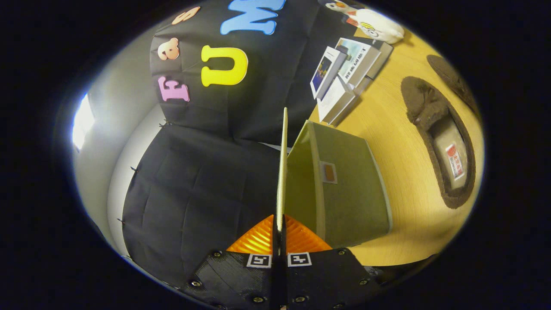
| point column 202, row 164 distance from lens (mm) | 780 |
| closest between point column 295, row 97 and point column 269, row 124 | point column 295, row 97 |
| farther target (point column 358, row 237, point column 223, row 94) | point column 223, row 94 |
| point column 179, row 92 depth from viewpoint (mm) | 620 |
